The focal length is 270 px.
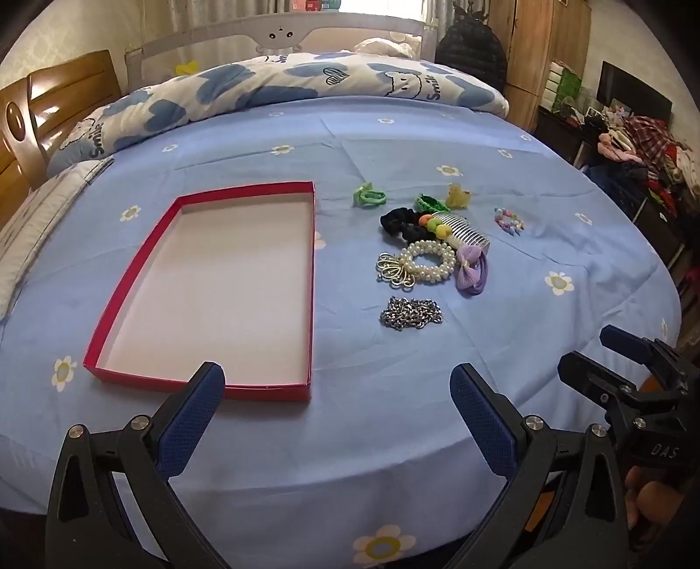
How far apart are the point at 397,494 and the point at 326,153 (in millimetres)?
517

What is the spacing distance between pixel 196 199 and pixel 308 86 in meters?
0.66

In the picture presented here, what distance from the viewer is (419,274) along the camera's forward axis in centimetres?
26.2

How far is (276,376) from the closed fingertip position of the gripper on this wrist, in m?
0.09

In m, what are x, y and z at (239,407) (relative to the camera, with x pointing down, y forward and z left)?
(0.087, 0.174, 0.072)

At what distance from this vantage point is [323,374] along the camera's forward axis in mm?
197

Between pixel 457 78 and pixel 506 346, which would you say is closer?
pixel 506 346

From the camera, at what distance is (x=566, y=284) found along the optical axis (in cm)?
25.3

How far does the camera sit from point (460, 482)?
5.32 inches

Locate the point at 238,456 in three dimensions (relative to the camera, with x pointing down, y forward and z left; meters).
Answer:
(0.114, 0.149, 0.068)

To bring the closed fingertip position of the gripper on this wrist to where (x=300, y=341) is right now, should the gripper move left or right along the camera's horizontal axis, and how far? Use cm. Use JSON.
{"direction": "left", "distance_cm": 3.0}

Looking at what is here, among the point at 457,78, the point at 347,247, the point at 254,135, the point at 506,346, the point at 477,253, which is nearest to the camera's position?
the point at 506,346

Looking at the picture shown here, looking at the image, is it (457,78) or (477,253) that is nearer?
(477,253)

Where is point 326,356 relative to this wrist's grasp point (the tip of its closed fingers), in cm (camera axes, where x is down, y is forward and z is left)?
(1.8, 7.6, 0.9)

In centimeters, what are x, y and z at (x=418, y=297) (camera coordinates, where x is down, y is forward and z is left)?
(0.9, 25.0, -7.7)

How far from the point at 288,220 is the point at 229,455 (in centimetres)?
26.9

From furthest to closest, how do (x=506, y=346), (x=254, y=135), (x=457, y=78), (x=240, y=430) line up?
(x=457, y=78), (x=254, y=135), (x=506, y=346), (x=240, y=430)

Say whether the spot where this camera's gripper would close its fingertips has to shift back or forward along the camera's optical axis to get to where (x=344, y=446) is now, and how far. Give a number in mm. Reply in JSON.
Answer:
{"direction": "forward", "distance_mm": 28}

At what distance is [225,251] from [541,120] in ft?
7.77

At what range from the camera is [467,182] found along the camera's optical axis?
42.5 cm

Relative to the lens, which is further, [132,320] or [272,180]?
[272,180]

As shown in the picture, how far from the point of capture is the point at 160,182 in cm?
42.0

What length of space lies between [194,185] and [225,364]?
1.164ft

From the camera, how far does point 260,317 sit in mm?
231

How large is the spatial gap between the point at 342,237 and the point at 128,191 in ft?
1.56

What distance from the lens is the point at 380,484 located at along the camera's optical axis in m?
0.14

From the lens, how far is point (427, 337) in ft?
0.72
